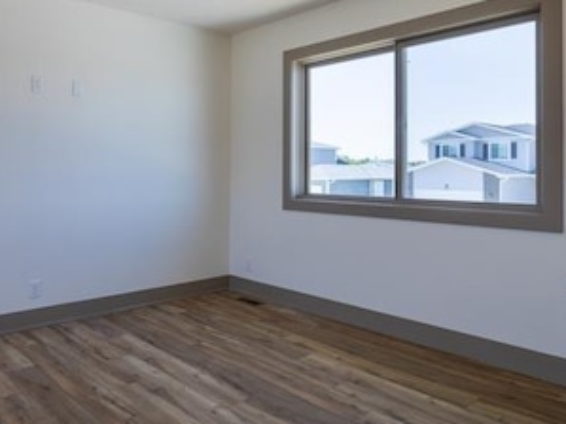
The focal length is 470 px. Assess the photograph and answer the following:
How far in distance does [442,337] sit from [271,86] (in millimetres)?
2373

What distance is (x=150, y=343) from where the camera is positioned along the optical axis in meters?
3.14

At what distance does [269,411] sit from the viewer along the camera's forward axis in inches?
95.4

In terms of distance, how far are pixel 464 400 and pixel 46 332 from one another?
2614 mm

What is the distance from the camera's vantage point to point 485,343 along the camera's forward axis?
3213mm

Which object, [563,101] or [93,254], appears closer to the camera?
[563,101]

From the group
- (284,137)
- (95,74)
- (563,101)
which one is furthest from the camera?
(284,137)

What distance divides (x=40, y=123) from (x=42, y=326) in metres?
1.51

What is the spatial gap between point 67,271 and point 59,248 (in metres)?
0.19

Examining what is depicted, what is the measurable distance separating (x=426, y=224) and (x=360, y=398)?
128cm

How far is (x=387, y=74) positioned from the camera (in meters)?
3.68

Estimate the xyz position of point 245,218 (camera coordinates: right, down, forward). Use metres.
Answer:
(-0.40, 0.05, 4.52)

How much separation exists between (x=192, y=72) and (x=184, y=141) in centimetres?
65

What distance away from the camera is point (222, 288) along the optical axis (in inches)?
182

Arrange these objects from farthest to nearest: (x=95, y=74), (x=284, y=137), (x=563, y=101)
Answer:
1. (x=284, y=137)
2. (x=95, y=74)
3. (x=563, y=101)

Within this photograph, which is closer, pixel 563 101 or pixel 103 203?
pixel 563 101

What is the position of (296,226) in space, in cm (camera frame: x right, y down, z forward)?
(7, 10, 411)

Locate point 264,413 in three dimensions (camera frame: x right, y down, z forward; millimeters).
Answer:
(-124, 959, 2400)

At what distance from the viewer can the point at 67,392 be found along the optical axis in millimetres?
2376

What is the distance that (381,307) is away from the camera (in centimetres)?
364

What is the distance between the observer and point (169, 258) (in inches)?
164

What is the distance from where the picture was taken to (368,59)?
12.5 ft

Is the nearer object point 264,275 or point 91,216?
point 91,216
